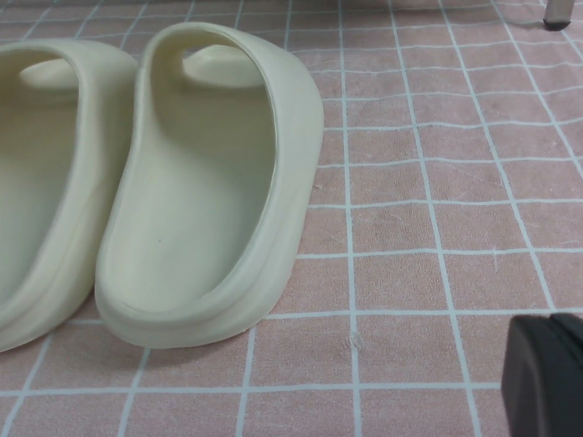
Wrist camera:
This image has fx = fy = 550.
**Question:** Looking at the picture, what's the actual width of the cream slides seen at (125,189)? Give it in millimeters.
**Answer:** 99 millimeters

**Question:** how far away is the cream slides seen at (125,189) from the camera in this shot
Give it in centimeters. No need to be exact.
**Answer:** 29 centimeters

